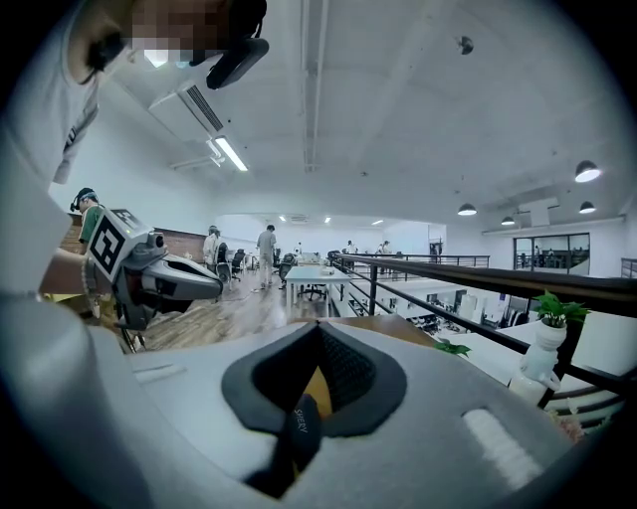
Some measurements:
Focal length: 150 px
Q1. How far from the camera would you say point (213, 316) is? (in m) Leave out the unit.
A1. 1.87

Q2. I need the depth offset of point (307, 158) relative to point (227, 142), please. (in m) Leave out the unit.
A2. 1.30

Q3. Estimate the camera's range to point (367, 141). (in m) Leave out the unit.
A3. 2.60

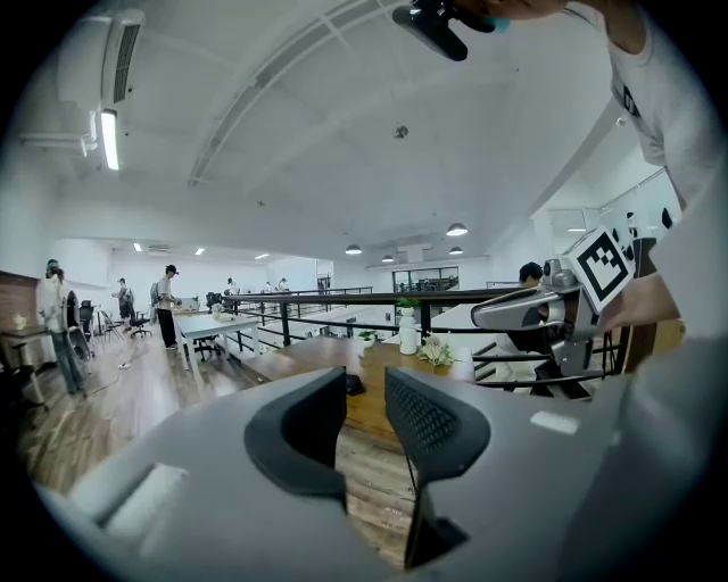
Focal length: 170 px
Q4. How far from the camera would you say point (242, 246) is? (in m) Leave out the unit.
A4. 3.21

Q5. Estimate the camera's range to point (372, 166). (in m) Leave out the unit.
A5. 2.80

